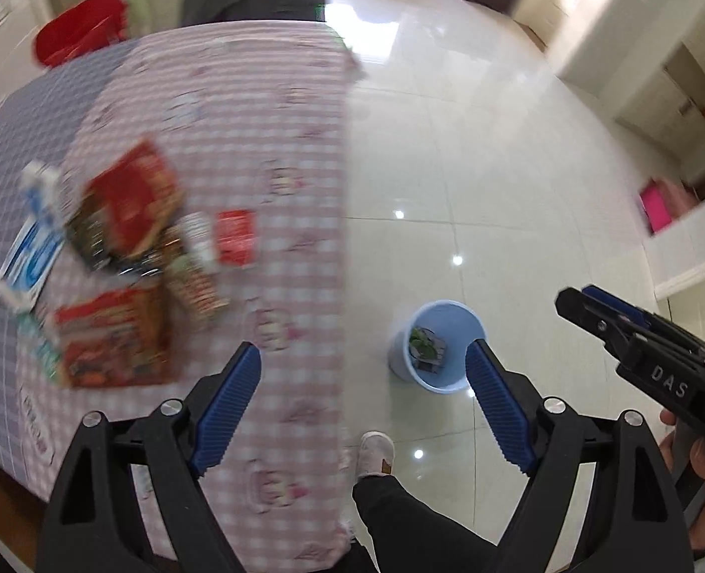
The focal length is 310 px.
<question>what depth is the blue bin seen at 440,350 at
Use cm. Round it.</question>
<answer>98 centimeters.</answer>
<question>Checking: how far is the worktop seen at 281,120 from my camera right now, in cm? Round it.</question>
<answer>33 centimeters.</answer>
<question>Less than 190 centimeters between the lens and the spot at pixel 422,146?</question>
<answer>Yes.</answer>
